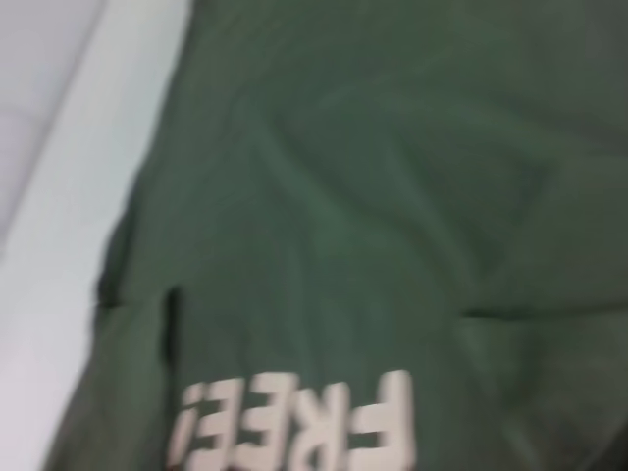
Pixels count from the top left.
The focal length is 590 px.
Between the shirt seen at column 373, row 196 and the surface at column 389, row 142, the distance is 3.7 centimeters.
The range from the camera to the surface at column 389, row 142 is 35.7 centimeters.
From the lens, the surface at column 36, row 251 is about 71.6 centimeters away.
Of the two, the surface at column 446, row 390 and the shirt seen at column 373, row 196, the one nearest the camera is the surface at column 446, row 390.
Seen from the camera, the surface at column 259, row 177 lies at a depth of 44.3 centimeters.
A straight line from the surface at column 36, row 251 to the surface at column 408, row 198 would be 55.2 centimeters long.
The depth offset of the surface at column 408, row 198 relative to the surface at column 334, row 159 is -6.6 centimeters.
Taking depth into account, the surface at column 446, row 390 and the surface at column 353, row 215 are 12.5 centimeters apart.
